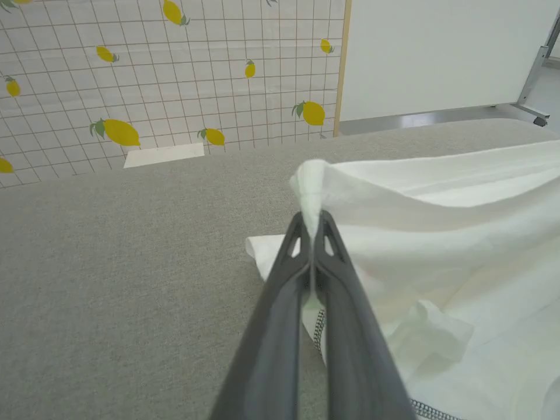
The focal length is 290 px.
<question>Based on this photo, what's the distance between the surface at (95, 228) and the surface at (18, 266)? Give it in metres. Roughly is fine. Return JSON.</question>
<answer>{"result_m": 0.07}</answer>
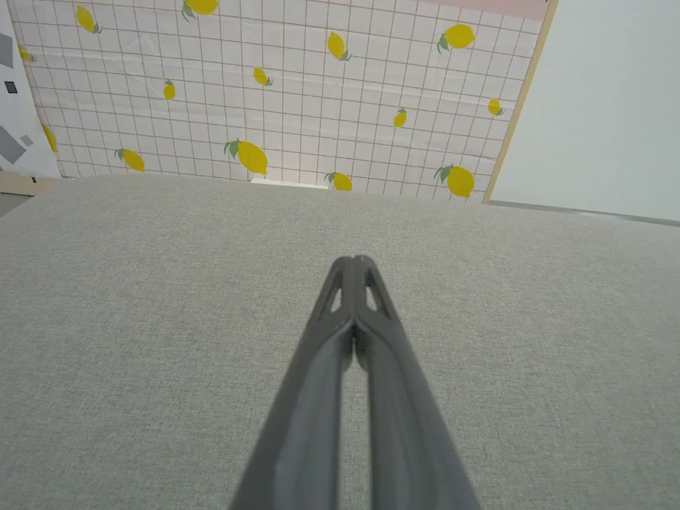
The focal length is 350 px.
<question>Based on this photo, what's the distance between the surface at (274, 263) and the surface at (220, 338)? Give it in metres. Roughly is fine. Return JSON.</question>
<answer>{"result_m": 0.09}</answer>
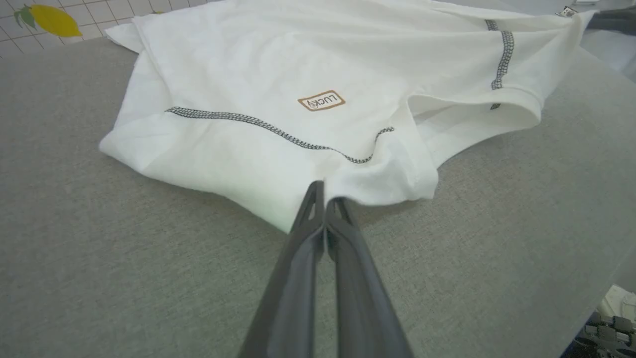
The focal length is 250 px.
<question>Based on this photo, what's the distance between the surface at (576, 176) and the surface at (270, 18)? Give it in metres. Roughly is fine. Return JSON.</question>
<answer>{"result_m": 0.38}</answer>
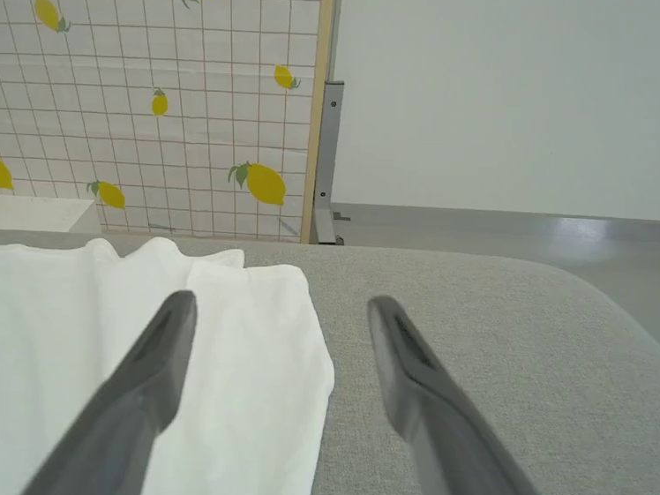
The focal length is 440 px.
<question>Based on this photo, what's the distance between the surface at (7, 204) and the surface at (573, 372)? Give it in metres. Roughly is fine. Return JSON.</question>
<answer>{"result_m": 1.02}</answer>
